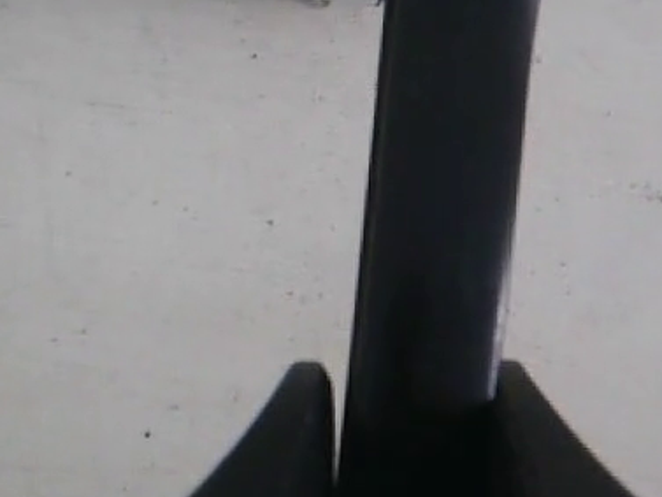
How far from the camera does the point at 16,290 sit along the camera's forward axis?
0.20 m

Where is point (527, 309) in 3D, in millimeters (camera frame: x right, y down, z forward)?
(45, 14, 197)

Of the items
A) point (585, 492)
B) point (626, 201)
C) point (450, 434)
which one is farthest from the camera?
point (626, 201)

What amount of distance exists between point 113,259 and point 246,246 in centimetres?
2.9

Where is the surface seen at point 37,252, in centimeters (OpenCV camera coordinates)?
(-6.5, 0.0, 20.0)

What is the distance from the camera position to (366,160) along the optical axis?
19.6cm

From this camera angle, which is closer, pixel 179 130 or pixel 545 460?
pixel 545 460

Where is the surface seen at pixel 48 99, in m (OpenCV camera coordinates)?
(-0.062, -0.033, 0.197)

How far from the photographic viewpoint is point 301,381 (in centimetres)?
11.2

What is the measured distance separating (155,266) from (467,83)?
11.5cm

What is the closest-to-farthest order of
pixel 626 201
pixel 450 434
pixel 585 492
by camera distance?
1. pixel 585 492
2. pixel 450 434
3. pixel 626 201

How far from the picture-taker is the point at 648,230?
19.5 cm

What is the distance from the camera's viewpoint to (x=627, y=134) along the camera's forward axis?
193 mm

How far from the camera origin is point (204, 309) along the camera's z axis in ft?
0.65

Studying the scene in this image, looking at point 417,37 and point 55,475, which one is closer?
point 417,37

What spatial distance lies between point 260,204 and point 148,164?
0.087 ft

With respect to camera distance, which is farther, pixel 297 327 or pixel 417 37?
pixel 297 327

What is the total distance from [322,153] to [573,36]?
0.208 feet

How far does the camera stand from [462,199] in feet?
0.34

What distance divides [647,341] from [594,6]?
78 mm

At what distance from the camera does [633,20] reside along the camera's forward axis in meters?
0.19

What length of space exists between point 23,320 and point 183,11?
77mm

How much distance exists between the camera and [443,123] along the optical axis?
4.00 inches
